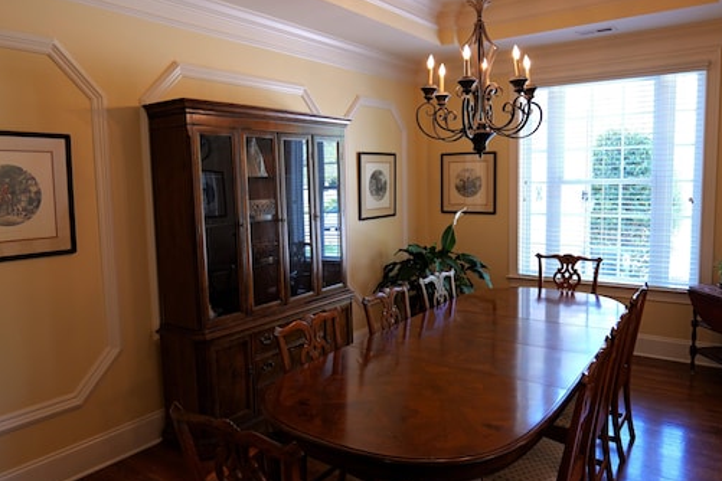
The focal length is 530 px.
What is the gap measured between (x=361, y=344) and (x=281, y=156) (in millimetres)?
1444

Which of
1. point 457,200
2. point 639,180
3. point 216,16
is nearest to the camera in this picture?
point 216,16

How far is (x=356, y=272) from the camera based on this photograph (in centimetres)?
476

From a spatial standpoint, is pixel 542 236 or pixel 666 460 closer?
pixel 666 460

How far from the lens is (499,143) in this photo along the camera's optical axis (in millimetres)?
5060

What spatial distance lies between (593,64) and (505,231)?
1672 millimetres

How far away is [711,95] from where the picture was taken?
4059mm

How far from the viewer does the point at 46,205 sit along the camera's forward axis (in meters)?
2.66

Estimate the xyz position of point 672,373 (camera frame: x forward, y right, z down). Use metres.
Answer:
(4.07, 2.41, 1.03)

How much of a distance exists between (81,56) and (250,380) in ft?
6.60

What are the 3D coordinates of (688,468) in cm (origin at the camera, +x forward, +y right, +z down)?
(277, 172, 120)

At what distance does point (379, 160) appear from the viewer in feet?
16.3

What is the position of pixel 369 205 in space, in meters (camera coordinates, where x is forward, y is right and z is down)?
(4.87, 0.08, -0.33)

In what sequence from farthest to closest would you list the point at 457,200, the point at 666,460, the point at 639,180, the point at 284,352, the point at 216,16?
the point at 457,200 → the point at 639,180 → the point at 216,16 → the point at 666,460 → the point at 284,352

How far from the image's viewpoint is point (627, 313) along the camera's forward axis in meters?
2.31

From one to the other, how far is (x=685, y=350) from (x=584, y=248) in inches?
44.9

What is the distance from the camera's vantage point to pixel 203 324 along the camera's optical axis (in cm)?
296

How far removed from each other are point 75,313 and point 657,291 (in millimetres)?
4298

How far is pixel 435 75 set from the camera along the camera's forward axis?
17.2 feet

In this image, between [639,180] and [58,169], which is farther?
[639,180]

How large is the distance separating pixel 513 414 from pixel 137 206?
2.34 metres

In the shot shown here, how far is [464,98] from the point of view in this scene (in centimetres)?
247

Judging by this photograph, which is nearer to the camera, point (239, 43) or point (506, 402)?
point (506, 402)
